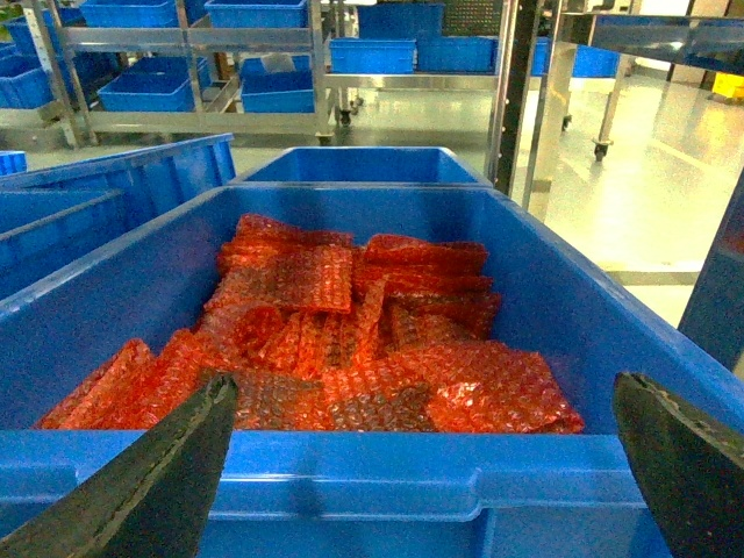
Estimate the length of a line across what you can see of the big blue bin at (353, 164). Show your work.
Actual size ≈ 34.9 cm
Edges: (264, 164), (469, 166)
Apparent size = sqrt((469 - 264)^2 + (166 - 164)^2) = 205 px
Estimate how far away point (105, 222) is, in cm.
55.4
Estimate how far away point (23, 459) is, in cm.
14.8
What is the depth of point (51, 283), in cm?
27.8
